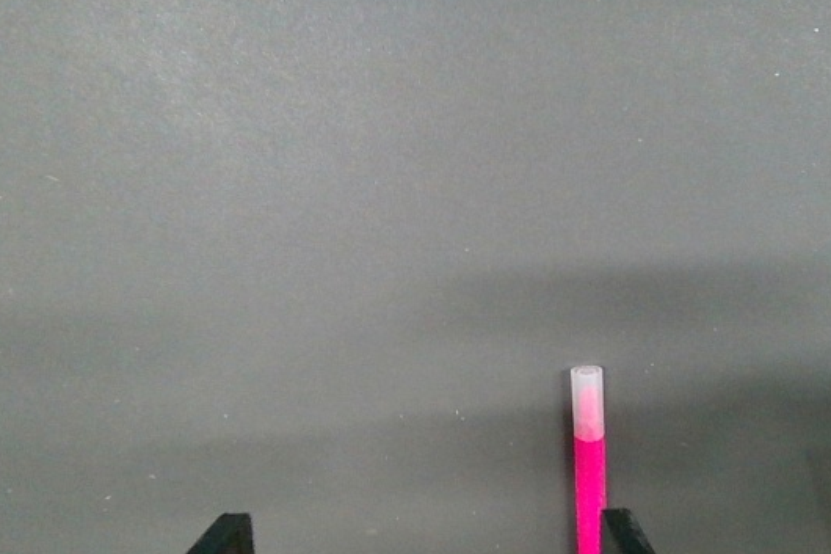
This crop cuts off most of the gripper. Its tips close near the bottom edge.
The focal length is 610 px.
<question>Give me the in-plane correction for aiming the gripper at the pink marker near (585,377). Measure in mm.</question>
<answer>Right 69 millimetres, up 23 millimetres.</answer>
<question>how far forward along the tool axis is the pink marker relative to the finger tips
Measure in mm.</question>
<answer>141 millimetres.</answer>
